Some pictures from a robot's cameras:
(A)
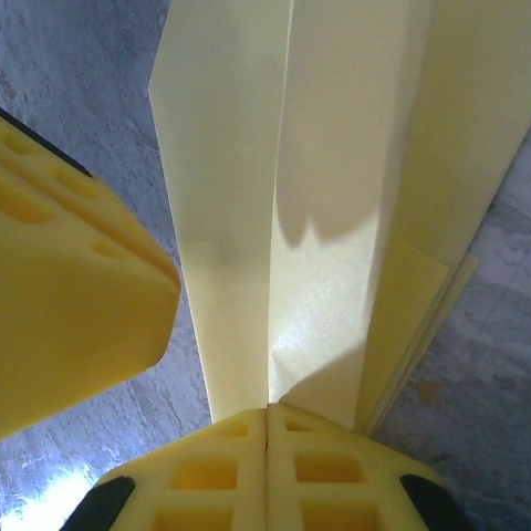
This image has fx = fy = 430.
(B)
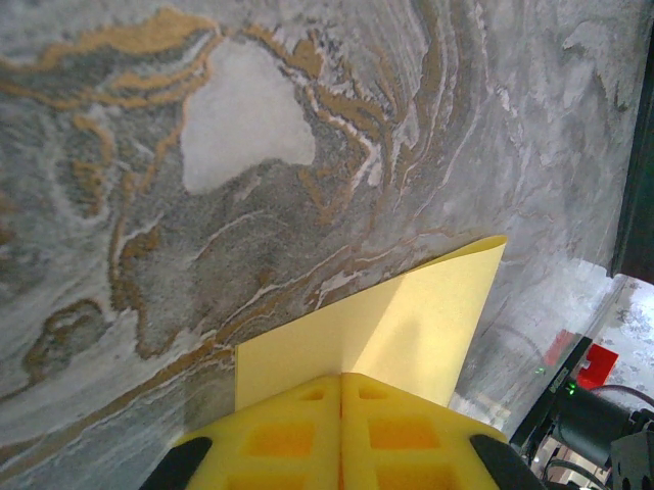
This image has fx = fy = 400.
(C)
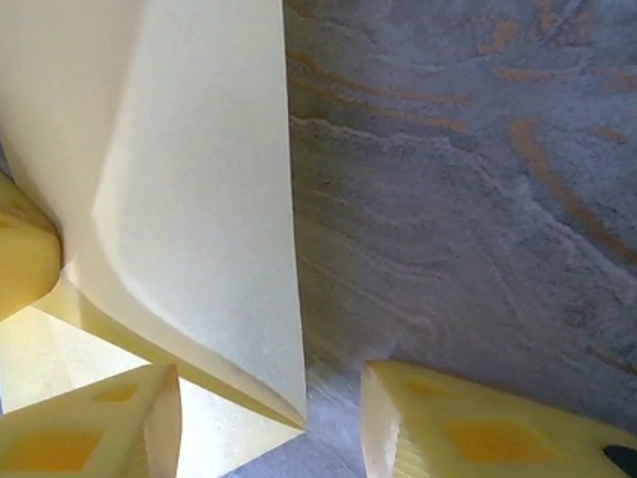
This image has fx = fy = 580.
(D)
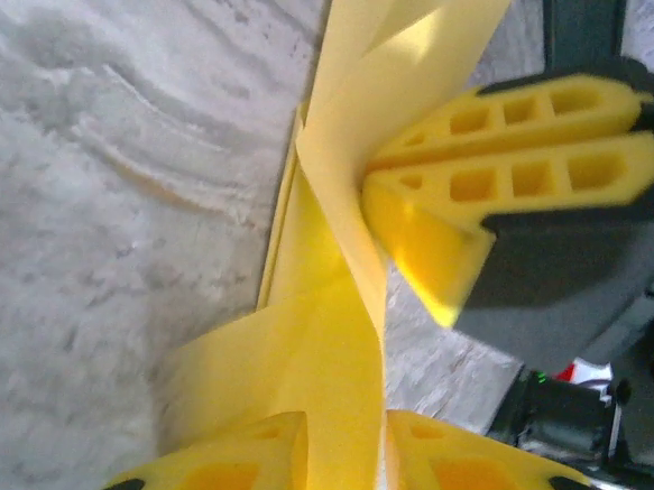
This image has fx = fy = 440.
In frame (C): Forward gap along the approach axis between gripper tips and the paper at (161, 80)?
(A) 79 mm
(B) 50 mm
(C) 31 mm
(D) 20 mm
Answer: C
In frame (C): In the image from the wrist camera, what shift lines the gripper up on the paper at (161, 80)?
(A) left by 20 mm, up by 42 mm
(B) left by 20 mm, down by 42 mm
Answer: A
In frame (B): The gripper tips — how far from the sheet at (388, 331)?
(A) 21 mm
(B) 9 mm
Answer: A
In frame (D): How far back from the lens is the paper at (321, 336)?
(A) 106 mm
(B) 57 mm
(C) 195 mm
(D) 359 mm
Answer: A
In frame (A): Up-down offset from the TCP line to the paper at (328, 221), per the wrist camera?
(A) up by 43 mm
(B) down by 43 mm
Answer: A
